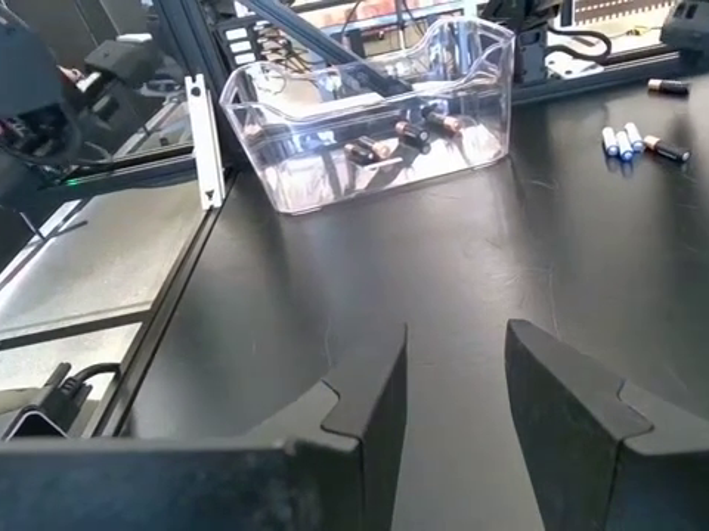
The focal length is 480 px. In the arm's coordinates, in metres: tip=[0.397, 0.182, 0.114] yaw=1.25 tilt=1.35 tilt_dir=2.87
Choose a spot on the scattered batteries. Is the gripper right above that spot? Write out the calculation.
Scattered batteries: pixel (634, 143)
Where the gripper would land: below the picture
Error right in the picture ≈ 0.163 m
Error up in the picture ≈ 0.323 m
Picture right, in the arm's axes = (cos(yaw), sin(yaw)) = (cos(1.25), sin(1.25)) = (0.315, 0.949)
Picture up, in the arm's axes = (-sin(yaw), cos(yaw)) = (-0.949, 0.315)
Move = error right × picture right + error up × picture up = 0.163 × (0.315, 0.949) + 0.323 × (-0.949, 0.315) = (-0.255, 0.256) m
Goal = tip + move = (0.397, 0.182) + (-0.255, 0.256) = (0.142, 0.438) m
Distance to move = √((-0.255)² + 0.256²) = 0.361 m
Lined up (within 0.02 m)? 0.361 ≥ 0.02, so no
